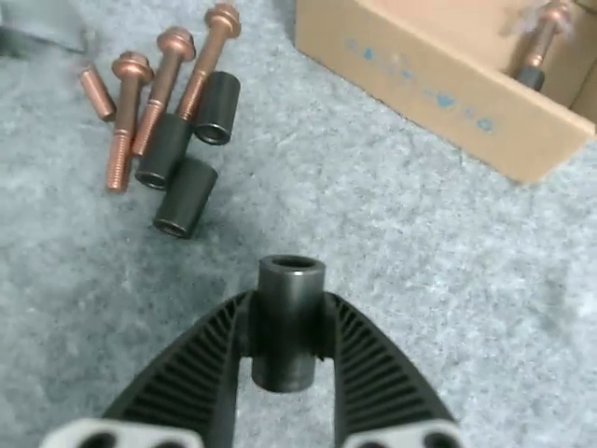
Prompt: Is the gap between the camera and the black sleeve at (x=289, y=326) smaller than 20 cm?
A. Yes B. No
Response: A

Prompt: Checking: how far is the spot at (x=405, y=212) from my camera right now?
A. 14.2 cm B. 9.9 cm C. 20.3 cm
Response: C

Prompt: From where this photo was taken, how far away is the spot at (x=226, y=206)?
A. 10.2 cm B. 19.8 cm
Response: B

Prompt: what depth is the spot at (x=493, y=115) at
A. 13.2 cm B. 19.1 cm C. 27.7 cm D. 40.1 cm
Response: B

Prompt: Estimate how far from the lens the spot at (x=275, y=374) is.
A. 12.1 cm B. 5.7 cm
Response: A

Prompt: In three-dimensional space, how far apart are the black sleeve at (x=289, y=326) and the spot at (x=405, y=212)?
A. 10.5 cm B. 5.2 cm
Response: A

